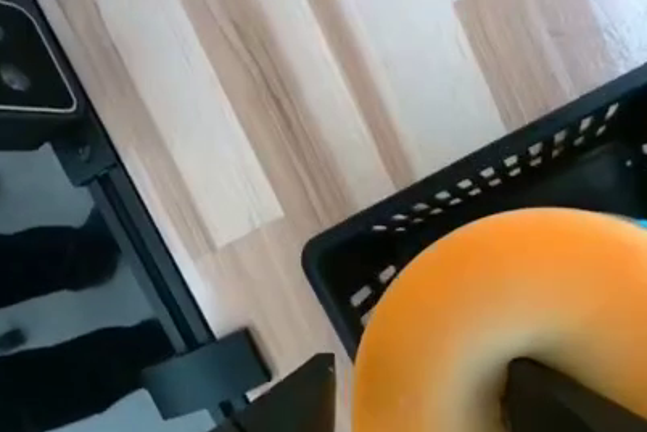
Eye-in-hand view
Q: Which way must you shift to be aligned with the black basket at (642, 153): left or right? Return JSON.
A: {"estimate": "right"}
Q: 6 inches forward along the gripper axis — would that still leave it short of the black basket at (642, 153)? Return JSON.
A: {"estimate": false}
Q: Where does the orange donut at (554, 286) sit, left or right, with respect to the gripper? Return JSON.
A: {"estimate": "right"}
